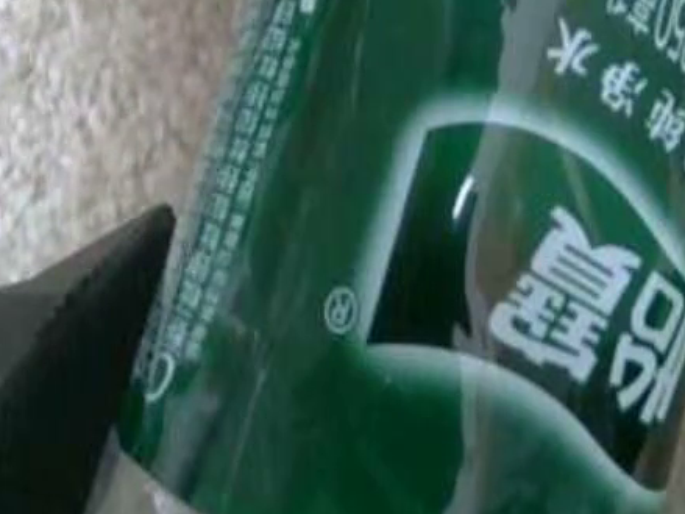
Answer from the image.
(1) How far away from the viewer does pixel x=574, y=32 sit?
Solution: 9 cm.
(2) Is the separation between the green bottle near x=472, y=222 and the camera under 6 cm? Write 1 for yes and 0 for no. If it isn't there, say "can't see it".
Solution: 0
